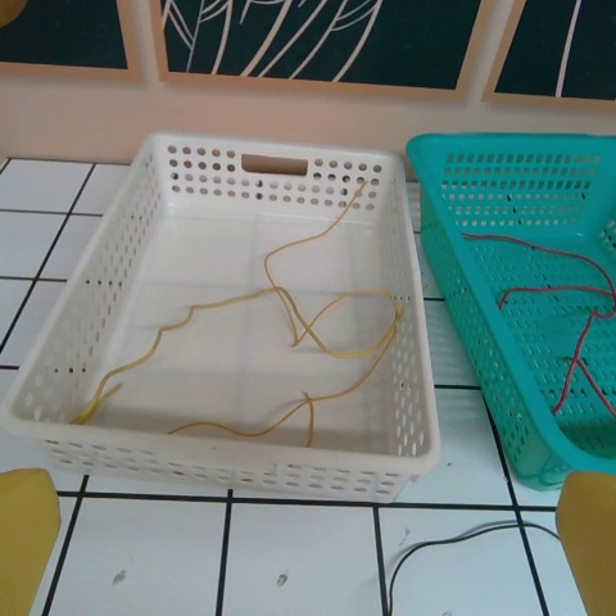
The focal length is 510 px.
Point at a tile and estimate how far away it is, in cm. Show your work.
Position in the image: (135, 551)
Edge pixels: (66, 558), (220, 558)
Size in pixels = 220 - 66 = 154 px
Actual size ≈ 9.5 cm
Depth = focal length * actual size / size in pixels = 510 * 9.5 / 154 = 31.5 cm
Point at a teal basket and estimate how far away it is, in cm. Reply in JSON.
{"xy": [535, 145], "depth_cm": 49.9}
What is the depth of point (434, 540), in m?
0.333
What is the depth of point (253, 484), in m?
0.336
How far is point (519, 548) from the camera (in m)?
0.333
